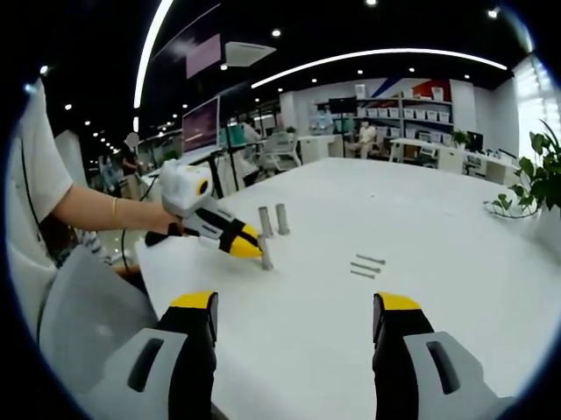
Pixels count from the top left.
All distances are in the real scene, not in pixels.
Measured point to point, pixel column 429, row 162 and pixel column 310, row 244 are 14.9 feet apart.
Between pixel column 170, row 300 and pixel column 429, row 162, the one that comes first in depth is pixel column 170, row 300.
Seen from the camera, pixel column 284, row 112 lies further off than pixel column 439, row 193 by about 16.9 feet.
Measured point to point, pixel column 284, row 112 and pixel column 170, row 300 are 21.3 feet apart.
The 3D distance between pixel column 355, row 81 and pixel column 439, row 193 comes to 18.4 feet.
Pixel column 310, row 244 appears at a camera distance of 1.1 feet.
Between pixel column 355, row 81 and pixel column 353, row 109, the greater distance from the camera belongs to pixel column 355, row 81.
